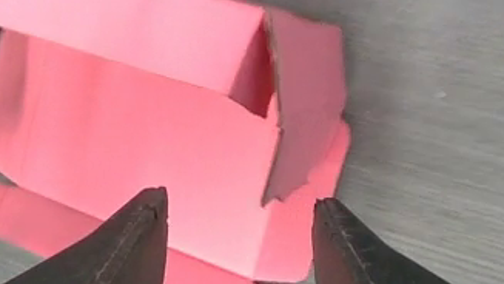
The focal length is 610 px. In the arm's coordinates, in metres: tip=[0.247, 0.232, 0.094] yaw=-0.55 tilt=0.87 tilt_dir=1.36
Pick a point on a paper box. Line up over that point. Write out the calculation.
Paper box: pixel (73, 113)
Where the gripper would land: (317, 170)
Gap right in the picture: about -0.106 m
Gap up in the picture: about 0.018 m
Picture right, in the arm's axes = (cos(yaw), sin(yaw)) = (cos(-0.55), sin(-0.55)) = (0.853, -0.523)
Picture up, in the arm's axes = (-sin(yaw), cos(yaw)) = (0.523, 0.853)
Move = gap right * picture right + gap up * picture up = -0.106 * (0.853, -0.523) + 0.018 * (0.523, 0.853) = (-0.081, 0.071) m
New position = tip + move = (0.247, 0.232) + (-0.081, 0.071) = (0.166, 0.303) m
Distance to move = sqrt((-0.081)^2 + 0.071^2) = 0.108 m
Lined up before the move (within 0.02 m)? 0.108 >= 0.02, so no
